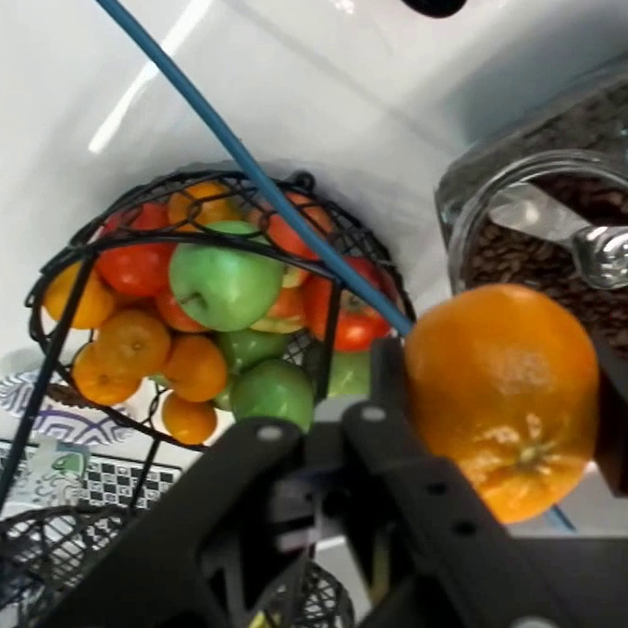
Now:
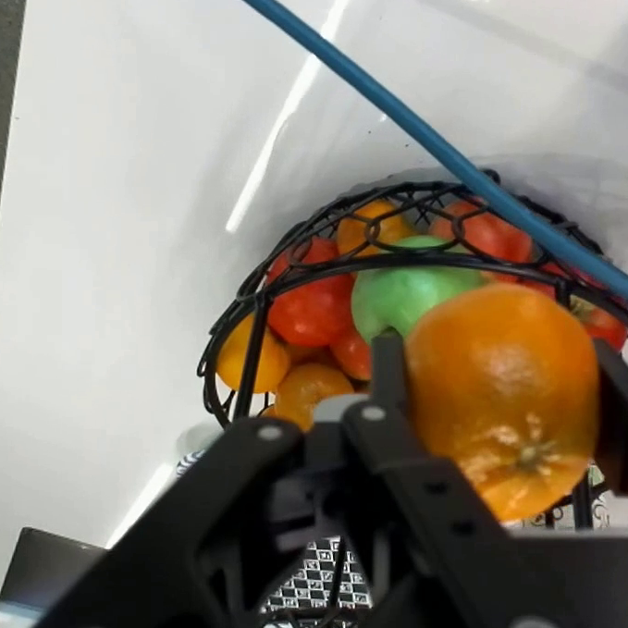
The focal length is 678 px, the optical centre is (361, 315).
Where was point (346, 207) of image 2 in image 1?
[181, 181]
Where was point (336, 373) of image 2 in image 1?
[155, 321]
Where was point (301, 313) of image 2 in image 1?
[128, 266]
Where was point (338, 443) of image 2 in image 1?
on the gripper
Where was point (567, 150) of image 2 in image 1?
[371, 169]
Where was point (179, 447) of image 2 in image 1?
[2, 367]
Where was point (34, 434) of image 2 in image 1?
out of view
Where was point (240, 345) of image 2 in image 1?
[66, 286]
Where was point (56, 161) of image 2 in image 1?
out of view
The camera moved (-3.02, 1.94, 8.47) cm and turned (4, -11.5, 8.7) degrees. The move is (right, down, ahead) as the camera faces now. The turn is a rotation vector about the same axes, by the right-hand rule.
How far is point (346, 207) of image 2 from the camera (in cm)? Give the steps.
Match in image 1: (181, 181)
Lens distortion: small
Without the rotation = (181, 181) rotated by (-4, 11.5, -8.7) degrees = (308, 251)
Shift in y = 251 − 207 = 44 px
Pixels from centre = 251 − 315 = -64 px
Depth = (focal length × move down − pixels from centre × move ahead) ÷ shift = (678 × 1.94 − (-64) × 8.47) ÷ 44 = (1315.32 − (-542.08)) ÷ 44 = 1857.4 ÷ 44 = 42.2 cm
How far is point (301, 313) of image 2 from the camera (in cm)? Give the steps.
Match in image 1: (128, 266)
Lens distortion: small
Without the rotation = (128, 266) rotated by (-4, 11.5, -8.7) degrees = (271, 339)
Shift in x = 271 − 301 = -30 px
Pixels from centre = 271 − 361 = -90 px
Depth = (focal length × move right − pixels from centre × move ahead) ÷ shift = (678 × (-3.02) − (-90) × 8.47) ÷ (-30) = (-2047.56 − (-762.3)) ÷ (-30) = -1285.26 ÷ (-30) = 42.8 cm
